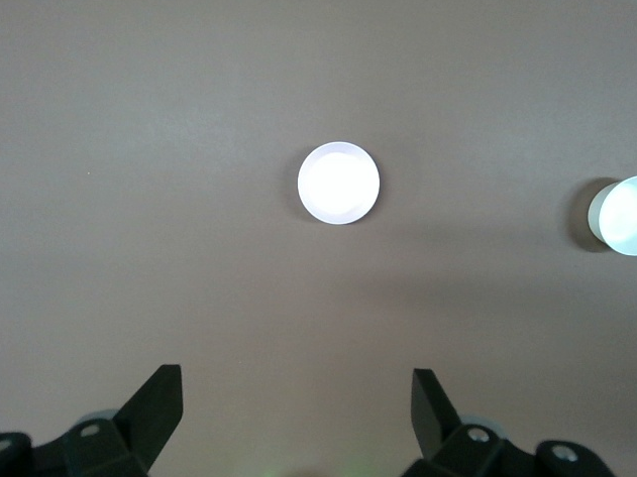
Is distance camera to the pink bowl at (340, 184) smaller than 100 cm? Yes.
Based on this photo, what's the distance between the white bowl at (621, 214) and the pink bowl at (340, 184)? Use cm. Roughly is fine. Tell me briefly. About 44 cm, straight-line.
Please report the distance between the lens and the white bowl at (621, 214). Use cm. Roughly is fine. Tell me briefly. It's about 59 cm away.
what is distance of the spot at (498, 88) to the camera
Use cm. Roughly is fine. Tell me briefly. The camera is 59 cm from the spot at (498, 88).
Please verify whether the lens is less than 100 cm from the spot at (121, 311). Yes.
